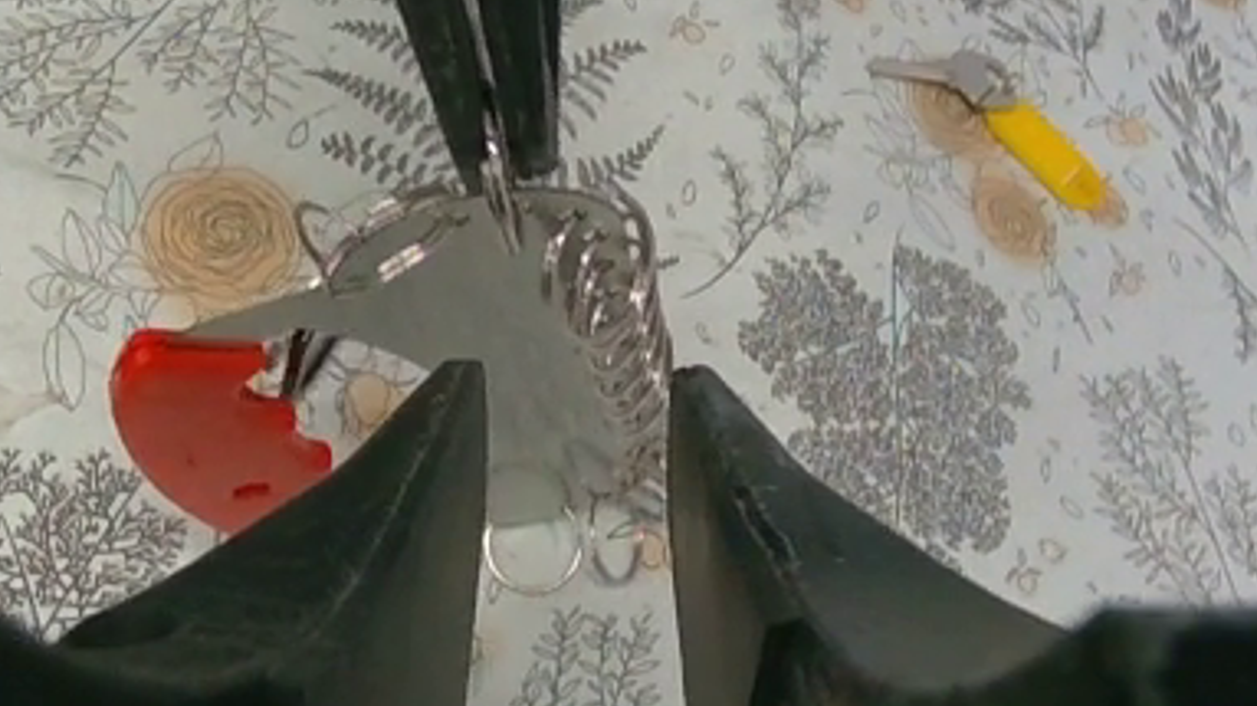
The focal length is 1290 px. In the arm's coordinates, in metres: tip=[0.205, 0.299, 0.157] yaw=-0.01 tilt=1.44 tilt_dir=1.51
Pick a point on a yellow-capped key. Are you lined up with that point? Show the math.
Yellow-capped key: pixel (966, 73)
Where the gripper would land if lowered straight down: (350, 682)
Gap right in the picture: about 0.182 m
Gap up in the picture: about 0.205 m
Picture right, in the arm's axes = (cos(yaw), sin(yaw)) = (cos(-0.01), sin(-0.01)) = (1.000, -0.010)
Picture up, in the arm's axes = (-sin(yaw), cos(yaw)) = (0.010, 1.000)
Move = gap right * picture right + gap up * picture up = 0.182 * (1.000, -0.010) + 0.205 * (0.010, 1.000) = (0.184, 0.203) m
Goal = tip + move = (0.205, 0.299) + (0.184, 0.203) = (0.389, 0.502) m
Length of the move = sqrt(0.184^2 + 0.203^2) = 0.274 m
Lined up (within 0.02 m)? 0.274 >= 0.02, so no
